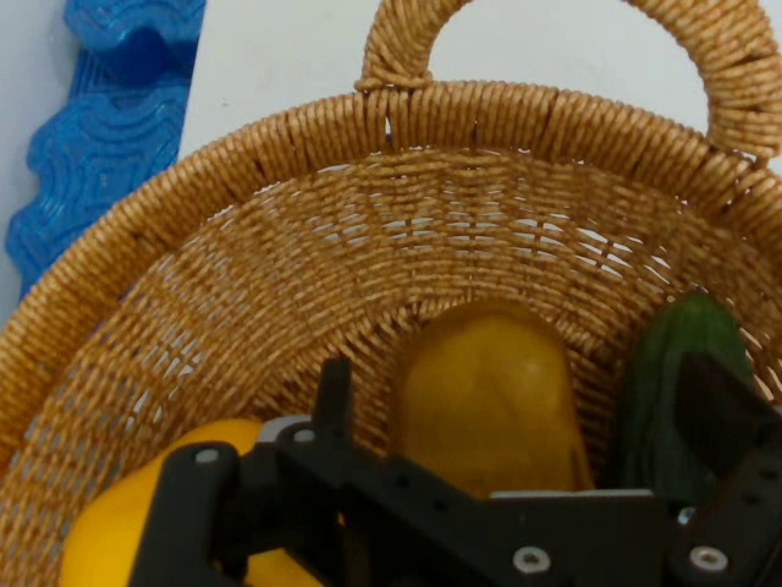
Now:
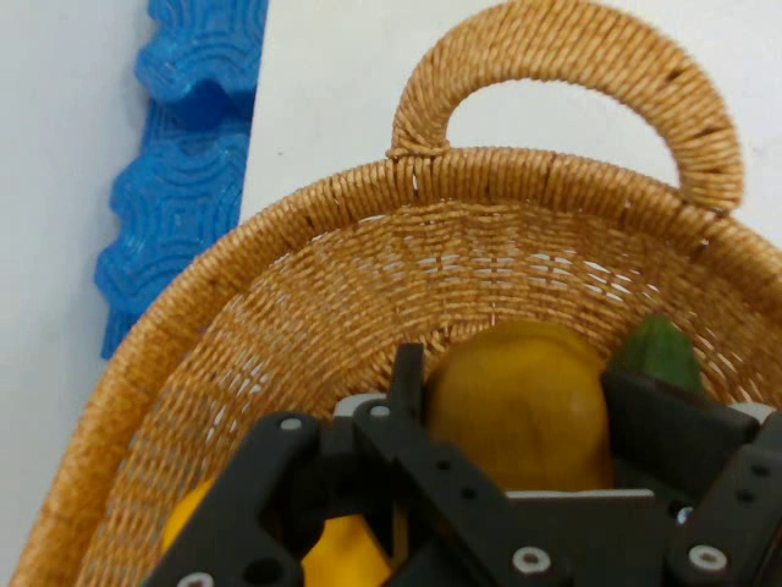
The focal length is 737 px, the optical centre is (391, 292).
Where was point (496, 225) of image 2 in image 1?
[479, 181]
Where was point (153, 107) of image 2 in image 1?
[83, 59]
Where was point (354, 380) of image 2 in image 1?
[306, 362]
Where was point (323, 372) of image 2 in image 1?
[268, 352]
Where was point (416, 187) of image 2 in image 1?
[388, 131]
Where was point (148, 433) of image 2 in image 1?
[49, 420]
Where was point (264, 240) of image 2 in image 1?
[202, 185]
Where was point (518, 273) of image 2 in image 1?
[500, 241]
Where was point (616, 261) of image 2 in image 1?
[617, 226]
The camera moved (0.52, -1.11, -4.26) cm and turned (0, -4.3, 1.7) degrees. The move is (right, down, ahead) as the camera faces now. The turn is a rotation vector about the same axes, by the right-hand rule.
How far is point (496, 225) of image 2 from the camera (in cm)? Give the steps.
Match in image 1: (479, 181)
Lens distortion: small
With the camera's turn undone = (479, 181) rotated by (0, 4.3, -1.7) degrees = (532, 176)
Disparity in y = 176 − 225 = -49 px
Pixels from centre = 176 − 292 = -116 px
Depth = (focal length × move down − pixels from centre × move ahead) / disparity = (737 × (-1.11) − (-116) × (-4.26)) / (-49) = (-818.07 − 494.16) / (-49) = -1312.23 / (-49) = 26.8 cm
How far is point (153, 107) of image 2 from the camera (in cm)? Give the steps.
Match in image 1: (83, 59)
Lens distortion: small
With the camera's turn undone = (83, 59) rotated by (0, 4.3, -1.7) degrees = (140, 74)
Disparity in y = 74 − 107 = -33 px
Pixels from centre = 74 − 292 = -218 px
Depth = (focal length × move down − pixels from centre × move ahead) / disparity = (737 × (-1.11) − (-218) × (-4.26)) / (-33) = (-818.07 − 928.68) / (-33) = -1746.75 / (-33) = 52.9 cm
